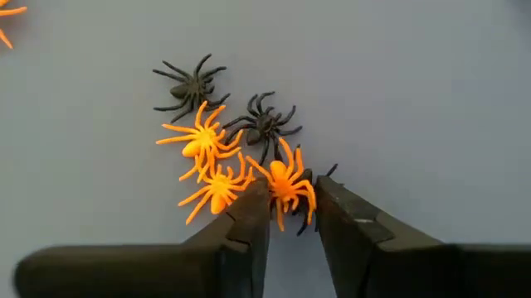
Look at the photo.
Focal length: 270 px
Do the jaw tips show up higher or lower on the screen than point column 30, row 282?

In the camera image, the jaw tips appear higher than point column 30, row 282.

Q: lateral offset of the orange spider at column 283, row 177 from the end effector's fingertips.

Something like 0.3 cm left.

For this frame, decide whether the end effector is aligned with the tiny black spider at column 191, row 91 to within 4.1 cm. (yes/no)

no

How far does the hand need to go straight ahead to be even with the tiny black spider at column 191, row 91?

2.9 cm or so.

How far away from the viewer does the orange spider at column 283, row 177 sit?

10.4 cm or so.

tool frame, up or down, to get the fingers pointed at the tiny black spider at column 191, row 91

Go up.

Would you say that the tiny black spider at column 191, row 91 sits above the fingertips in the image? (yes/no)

Yes.

